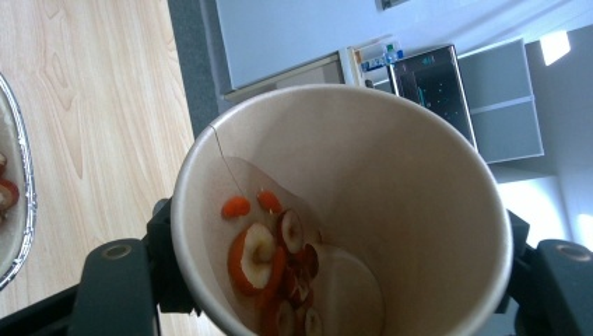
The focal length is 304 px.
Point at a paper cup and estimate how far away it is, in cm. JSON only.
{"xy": [343, 210], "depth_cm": 13.4}
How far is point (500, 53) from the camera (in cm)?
179.3
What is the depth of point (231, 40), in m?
1.64
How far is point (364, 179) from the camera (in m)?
0.12
